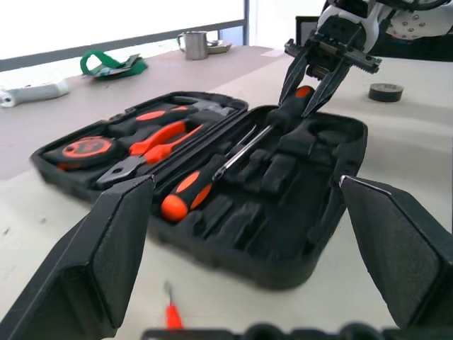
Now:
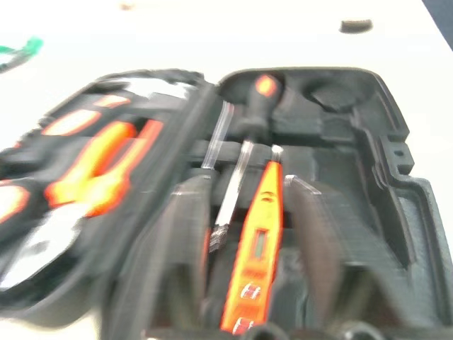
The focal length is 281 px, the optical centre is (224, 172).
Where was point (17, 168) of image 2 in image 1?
[112, 133]
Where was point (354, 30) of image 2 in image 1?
[379, 99]
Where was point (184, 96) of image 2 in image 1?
[226, 115]
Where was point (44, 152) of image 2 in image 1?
[129, 128]
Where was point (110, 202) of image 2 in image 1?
[160, 159]
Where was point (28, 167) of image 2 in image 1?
[118, 134]
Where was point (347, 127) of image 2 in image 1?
[330, 156]
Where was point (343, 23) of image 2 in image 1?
[373, 91]
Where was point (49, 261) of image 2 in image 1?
[120, 177]
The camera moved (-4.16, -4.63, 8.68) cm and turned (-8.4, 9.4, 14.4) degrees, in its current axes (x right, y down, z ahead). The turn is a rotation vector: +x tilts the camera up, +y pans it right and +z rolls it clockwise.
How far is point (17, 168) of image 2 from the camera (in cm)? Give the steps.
Match in image 1: (112, 133)
Lens distortion: small
Corrected for the turn = (112, 133) rotated by (8.4, -9.4, -14.4) degrees = (38, 124)
Parallax in y = 124 − 168 = -44 px
Pixels from centre = 124 − 172 = -48 px
Depth = (focal length × move down − pixels from centre × move ahead) / parallax = (281 × (-4.63) − (-48) × 8.68) / (-44) = (-1301.03 − (-416.64)) / (-44) = -884.39 / (-44) = 20.1 cm
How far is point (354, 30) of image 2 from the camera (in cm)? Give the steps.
Match in image 1: (379, 99)
Lens distortion: small
Corrected for the turn = (379, 99) rotated by (8.4, -9.4, -14.4) degrees = (304, 29)
Parallax in x = 304 − 354 = -50 px
Pixels from centre = 304 − 224 = 80 px
Depth = (focal length × move right − pixels from centre × move ahead) / parallax = (281 × (-4.16) − 80 × 8.68) / (-50) = (-1168.96 − 694.4) / (-50) = -1863.36 / (-50) = 37.3 cm
